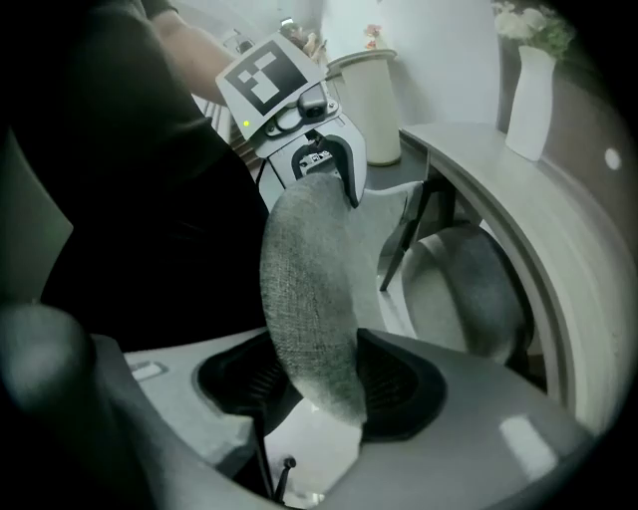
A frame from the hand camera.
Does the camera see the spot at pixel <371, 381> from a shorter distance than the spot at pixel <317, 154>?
yes
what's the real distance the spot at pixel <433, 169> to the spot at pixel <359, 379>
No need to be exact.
approx. 50 centimeters
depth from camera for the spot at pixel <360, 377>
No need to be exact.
approx. 8 centimeters
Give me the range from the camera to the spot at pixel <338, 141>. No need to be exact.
approx. 15 centimeters
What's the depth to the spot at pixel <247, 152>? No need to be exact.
approx. 187 centimeters
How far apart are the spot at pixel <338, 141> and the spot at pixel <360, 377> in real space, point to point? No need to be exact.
approx. 22 centimeters
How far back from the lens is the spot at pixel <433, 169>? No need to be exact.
approx. 33 centimeters
